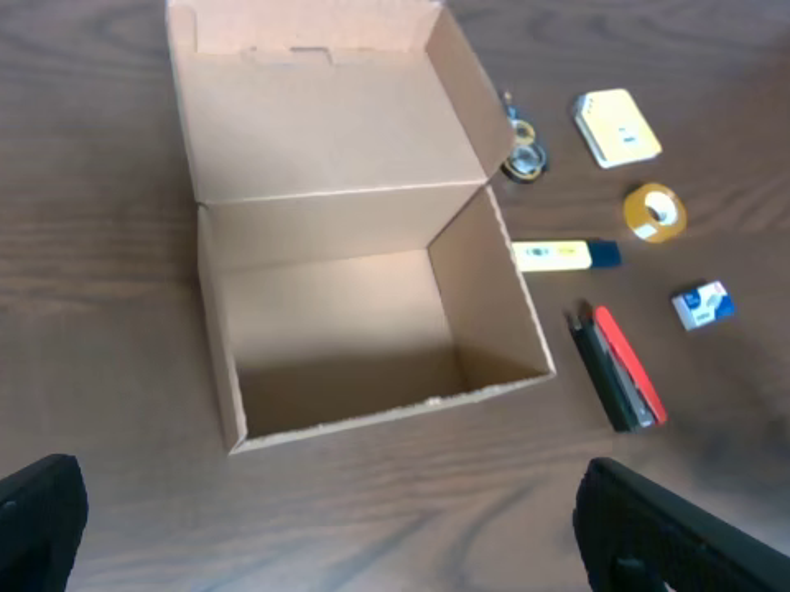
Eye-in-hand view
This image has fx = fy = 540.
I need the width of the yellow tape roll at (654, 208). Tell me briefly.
Probably around 58 mm.

